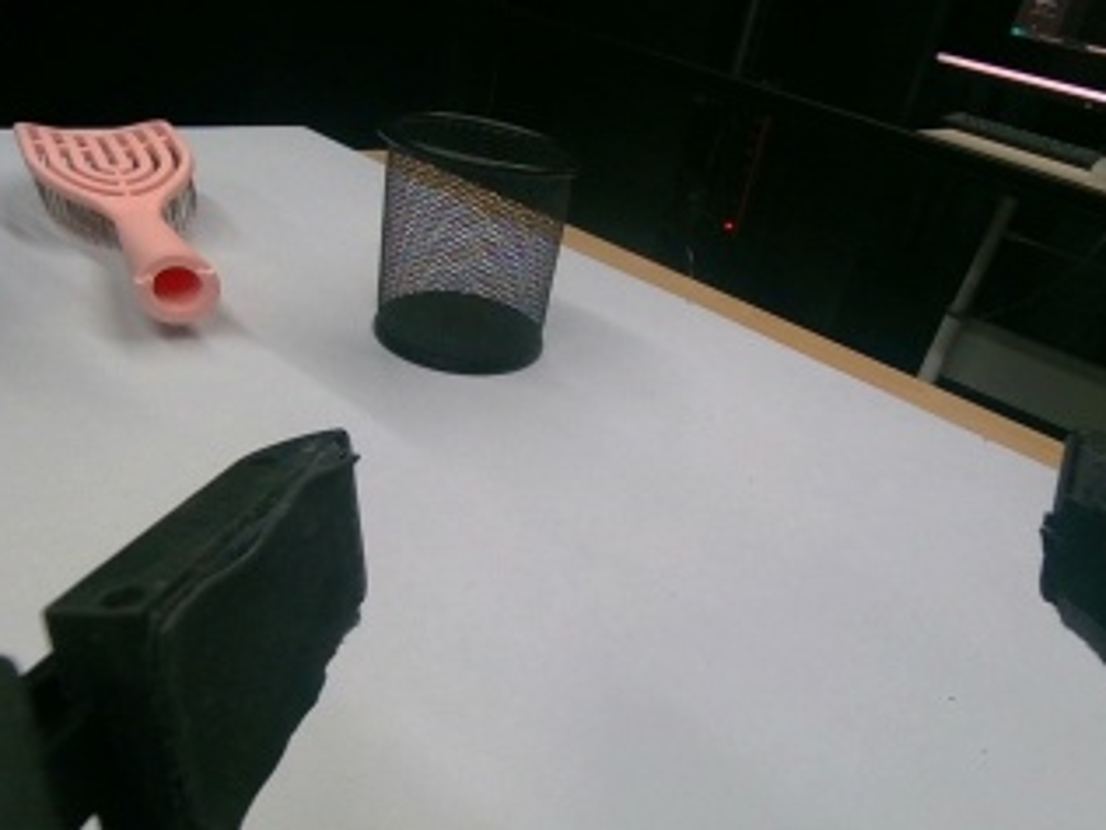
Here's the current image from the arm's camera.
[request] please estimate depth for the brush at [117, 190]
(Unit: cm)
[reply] 36 cm
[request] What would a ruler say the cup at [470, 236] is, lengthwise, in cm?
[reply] 13 cm
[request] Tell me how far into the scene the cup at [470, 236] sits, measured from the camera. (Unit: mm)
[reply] 322 mm
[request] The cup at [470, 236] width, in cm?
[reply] 8 cm
